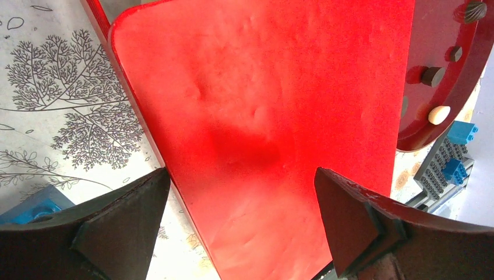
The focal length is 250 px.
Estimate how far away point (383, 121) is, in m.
0.20
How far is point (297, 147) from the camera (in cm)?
16.2
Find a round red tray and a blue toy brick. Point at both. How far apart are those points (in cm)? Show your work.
Round red tray: pixel (441, 31), depth: about 34.1 cm
Blue toy brick: pixel (462, 131), depth: about 43.1 cm
Gap in the image plane: about 17.0 cm
Depth gap = 43.1 - 34.1 = 9.0 cm
Distance = sqrt(gap in the image plane^2 + depth gap^2) = sqrt(17.0^2 + 9.0^2) = 19.2 cm
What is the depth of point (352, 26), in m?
0.15
